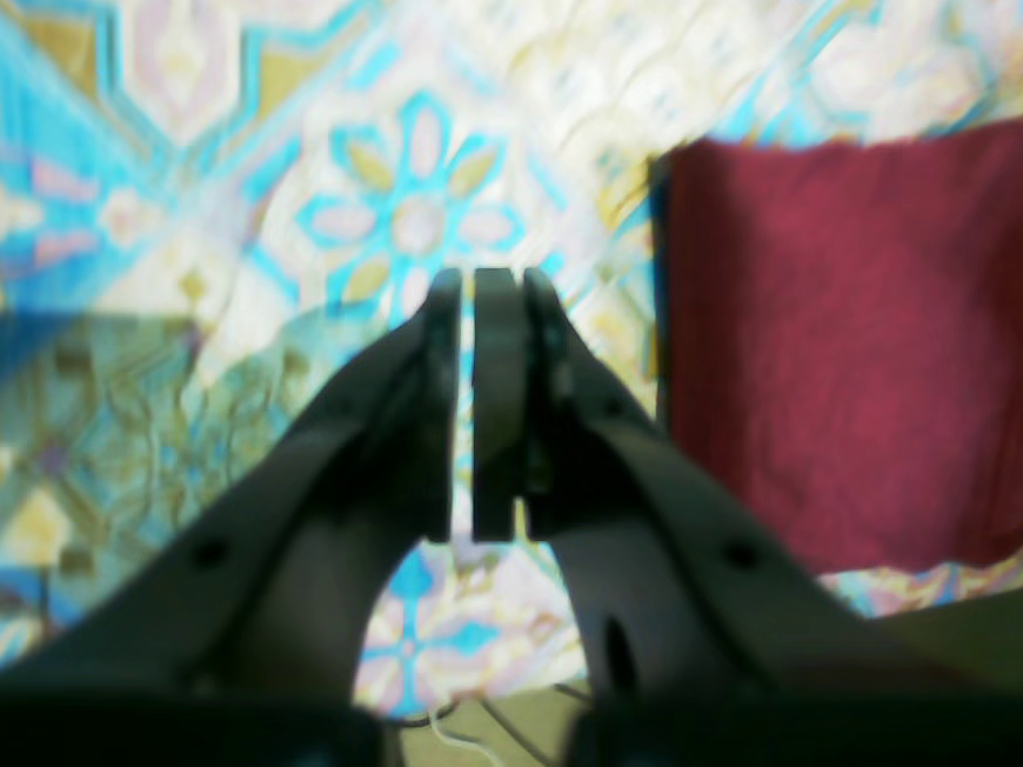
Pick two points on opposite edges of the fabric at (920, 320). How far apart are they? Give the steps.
Real size ≈ 16.2 cm
Opposite edges: (910, 144), (935, 563)
Size in pixels = sqrt((935 - 910)^2 + (563 - 144)^2) = 420 px
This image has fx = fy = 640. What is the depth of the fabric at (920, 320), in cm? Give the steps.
Distance = focal length * real size / size in pixels = 640 * 16.2 / 420 = 24.7 cm
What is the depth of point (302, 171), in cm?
16.9
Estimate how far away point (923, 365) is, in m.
0.234
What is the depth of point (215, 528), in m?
0.065
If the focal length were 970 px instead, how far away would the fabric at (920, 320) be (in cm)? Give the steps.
Distance = focal length * real size / size in pixels = 970 * 16.2 / 420 = 37.4 cm
